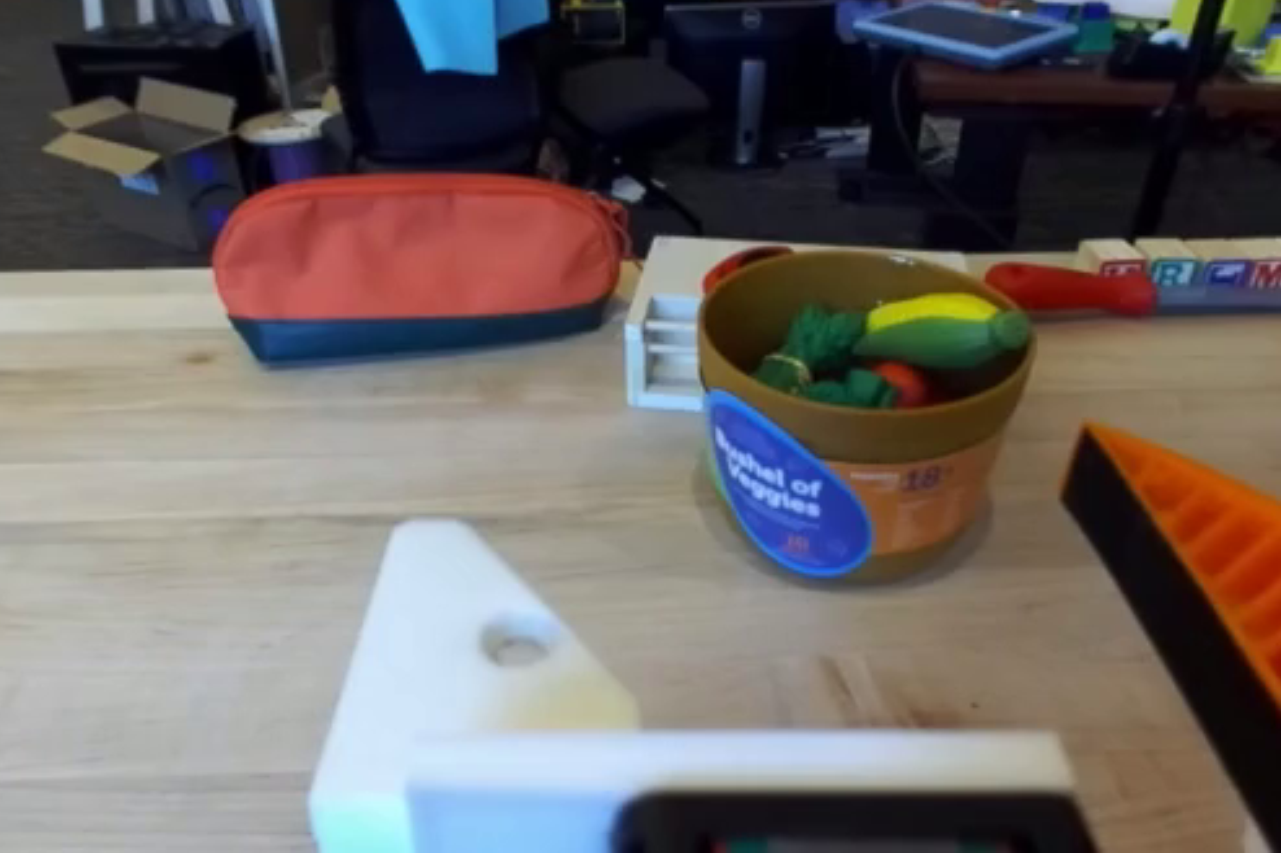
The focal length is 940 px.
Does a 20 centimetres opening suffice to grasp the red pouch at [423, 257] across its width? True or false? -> true
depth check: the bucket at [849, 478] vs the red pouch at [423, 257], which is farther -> the red pouch
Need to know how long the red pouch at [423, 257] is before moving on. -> ~9.5 inches
